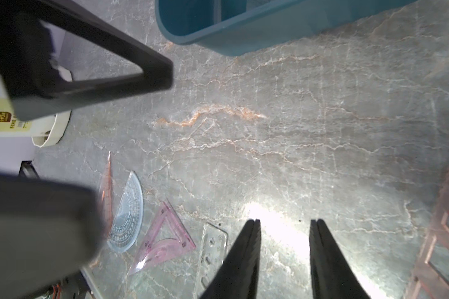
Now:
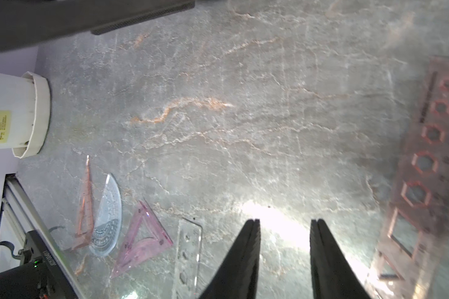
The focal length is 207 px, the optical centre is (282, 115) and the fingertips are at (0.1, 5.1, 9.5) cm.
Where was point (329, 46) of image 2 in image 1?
[370, 69]
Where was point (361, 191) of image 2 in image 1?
[398, 214]
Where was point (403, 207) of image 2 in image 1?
[442, 235]
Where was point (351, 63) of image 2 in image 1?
[393, 88]
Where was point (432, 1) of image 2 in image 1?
out of view
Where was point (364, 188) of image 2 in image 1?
[402, 212]
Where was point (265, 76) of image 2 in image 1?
[302, 91]
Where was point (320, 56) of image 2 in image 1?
[361, 78]
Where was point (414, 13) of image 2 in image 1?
out of view
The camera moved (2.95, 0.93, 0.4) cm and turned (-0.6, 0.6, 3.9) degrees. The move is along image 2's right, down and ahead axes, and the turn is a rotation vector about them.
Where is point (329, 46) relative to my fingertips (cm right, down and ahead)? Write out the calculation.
Same point in image 1: (370, 69)
Lens distortion: small
With the camera's turn undone = (370, 69) rotated by (0.6, -0.6, -3.9) degrees = (364, 61)
Parallax in x = 364 − 329 = 35 px
Pixels from centre = 364 − 282 = 82 px
Depth = (focal length × move right − pixels from centre × move ahead) / parallax = (207 × 2.95 − 82 × 0.4) / 35 = (610.65 − 32.8) / 35 = 577.85 / 35 = 16.5 cm
Right of the camera ≈ 3.7 cm
Down from the camera ≈ -5.2 cm
From the fingertips = (right, down, depth) − fingertips = (3.7, -5.2, 16.5) − (0.1, 5.1, 9.5) = (3.6, -10.3, 7.0) cm
Between the fingers? no
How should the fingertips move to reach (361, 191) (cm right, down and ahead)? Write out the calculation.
Same point in image 1: (398, 214)
Lens distortion: small
With the camera's turn undone = (398, 214) rotated by (0.6, -0.6, -3.9) degrees = (401, 203)
Parallax in x = 401 − 361 = 40 px
Pixels from centre = 401 − 282 = 119 px
Depth = (focal length × move right − pixels from centre × move ahead) / parallax = (207 × 2.95 − 119 × 0.4) / 40 = (610.65 − 47.6) / 40 = 563.05 / 40 = 14.1 cm
Right of the camera ≈ 5.4 cm
Down from the camera ≈ 4.8 cm
From the fingertips = (right, down, depth) − fingertips = (5.4, 4.8, 14.1) − (0.1, 5.1, 9.5) = (5.3, -0.3, 4.6) cm
Between the fingers? no
